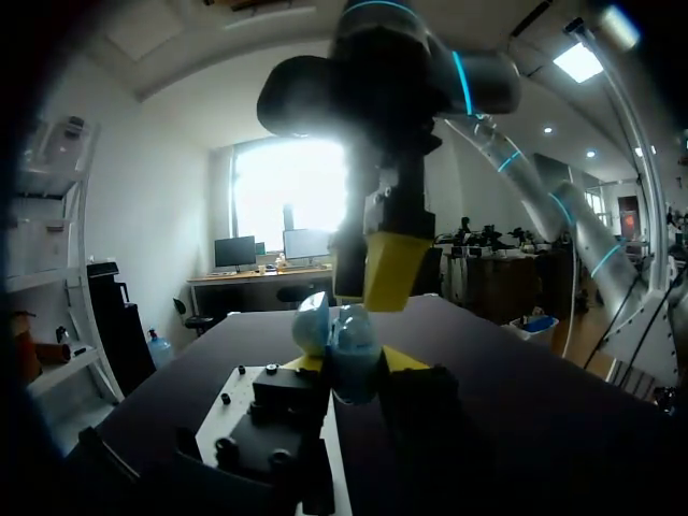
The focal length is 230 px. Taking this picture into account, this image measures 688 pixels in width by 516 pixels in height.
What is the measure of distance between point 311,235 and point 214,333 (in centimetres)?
203.7

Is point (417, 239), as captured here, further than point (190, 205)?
No

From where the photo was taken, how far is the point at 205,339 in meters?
0.442

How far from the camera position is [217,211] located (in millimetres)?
2559

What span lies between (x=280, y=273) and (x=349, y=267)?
199.8cm

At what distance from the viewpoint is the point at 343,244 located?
161 millimetres

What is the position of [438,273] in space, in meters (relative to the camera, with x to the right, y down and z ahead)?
(0.655, 0.083, 1.683)

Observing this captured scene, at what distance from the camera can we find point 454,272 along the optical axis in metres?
2.183

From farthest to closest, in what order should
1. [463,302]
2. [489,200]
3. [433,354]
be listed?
[489,200] → [463,302] → [433,354]

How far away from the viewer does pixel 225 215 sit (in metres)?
2.580

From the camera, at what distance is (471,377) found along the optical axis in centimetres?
24.7

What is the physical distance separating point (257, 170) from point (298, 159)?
56.4 centimetres

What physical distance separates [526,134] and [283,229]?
374.9cm

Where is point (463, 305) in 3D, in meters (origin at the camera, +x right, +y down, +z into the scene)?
(1.090, 0.426, 2.035)

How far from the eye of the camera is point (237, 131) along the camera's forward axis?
2.158 meters

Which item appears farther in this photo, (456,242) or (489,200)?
(489,200)

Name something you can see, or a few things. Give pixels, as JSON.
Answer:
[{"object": "case", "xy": [346, 343]}]

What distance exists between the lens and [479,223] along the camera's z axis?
100.54 inches
